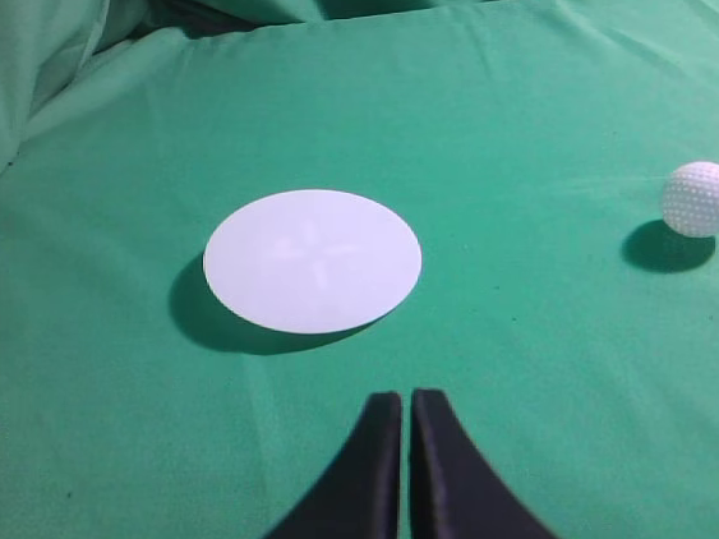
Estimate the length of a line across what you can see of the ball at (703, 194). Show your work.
Actual span ≈ 4.0 cm
Edges: (703, 161), (703, 238)
Span in the image = 238 - 161 = 77 px
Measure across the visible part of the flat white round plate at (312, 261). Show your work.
Actual span ≈ 11.8 cm
Edges: (203, 261), (422, 261)
Span in the image = 422 - 203 = 219 px
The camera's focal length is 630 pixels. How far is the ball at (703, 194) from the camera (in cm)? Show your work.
Depth = focal length * actual span / span in the image = 630 * 4.0 / 77 = 32.7 cm
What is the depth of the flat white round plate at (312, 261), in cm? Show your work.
Depth = focal length * actual span / span in the image = 630 * 11.8 / 219 = 33.9 cm
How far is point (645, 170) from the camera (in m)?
0.40
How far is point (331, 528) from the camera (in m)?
0.07
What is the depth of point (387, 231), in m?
0.36
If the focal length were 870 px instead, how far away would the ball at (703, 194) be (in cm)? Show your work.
Depth = focal length * actual span / span in the image = 870 * 4.0 / 77 = 45.2 cm
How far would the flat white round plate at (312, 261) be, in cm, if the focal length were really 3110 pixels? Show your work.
Depth = focal length * actual span / span in the image = 3110 * 11.8 / 219 = 167.6 cm
